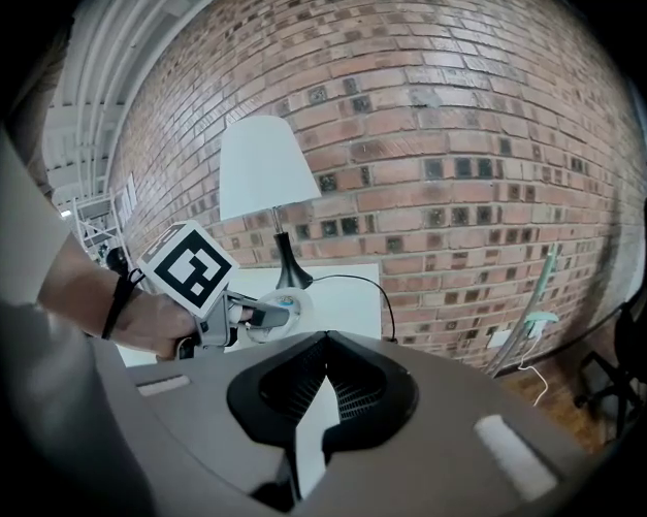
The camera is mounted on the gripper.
**How far does the camera sit from the brick wall at [438, 151] in centimetres? A rough figure will do.**
approx. 26 cm

**How far does the camera sit from the spot at pixel [382, 147] in centimetres? A rough figure will do.**
approx. 29 cm

**How far does the camera sit from the spot at pixel [426, 343] in centimetres? A rough figure will do.**
approx. 46 cm

